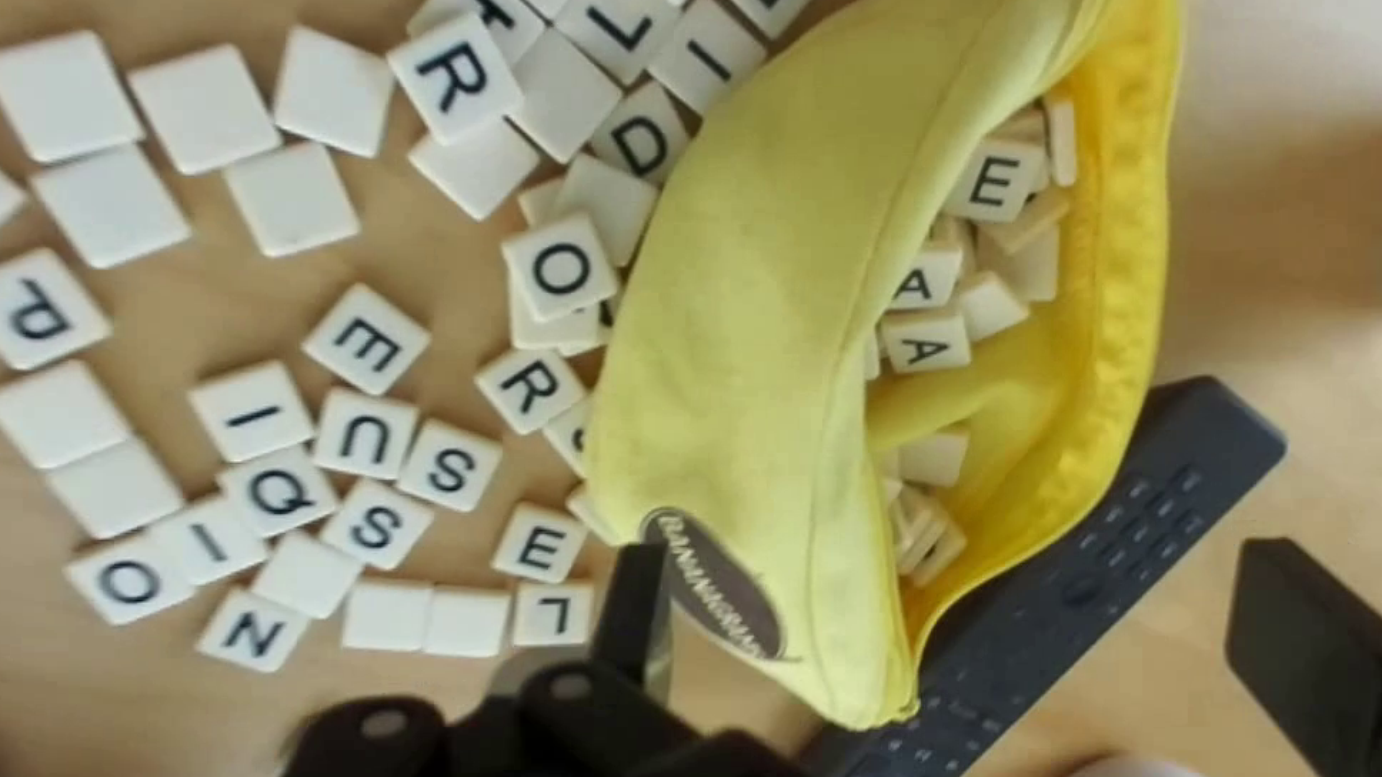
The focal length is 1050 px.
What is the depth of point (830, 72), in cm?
19.3
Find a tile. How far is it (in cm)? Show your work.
Location: (20, 300)
Edge pixels: (6, 264), (54, 359)
Size in pixels = sqrt((54 - 6)**2 + (359 - 264)**2) = 106 px
Real size ~ 1.9 cm
Distance = focal length * real size / size in pixels = 1050 * 1.9 / 106 = 18.8 cm
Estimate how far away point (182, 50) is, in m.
0.187
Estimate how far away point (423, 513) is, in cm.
24.1
